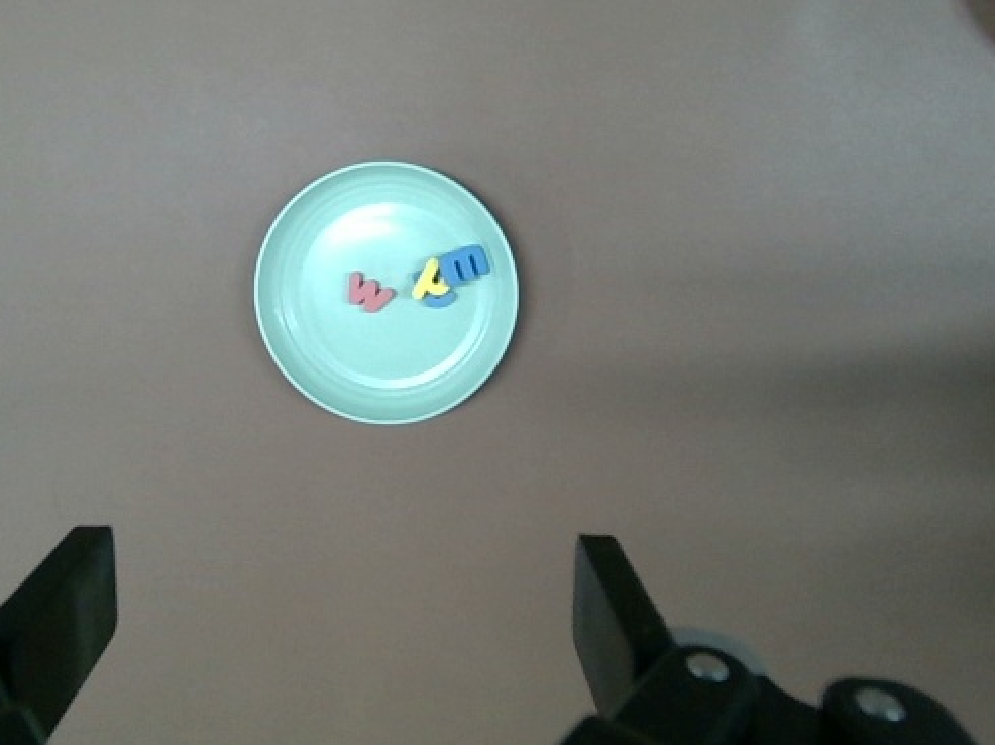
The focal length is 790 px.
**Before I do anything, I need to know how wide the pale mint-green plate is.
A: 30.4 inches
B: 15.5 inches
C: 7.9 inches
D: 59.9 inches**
C

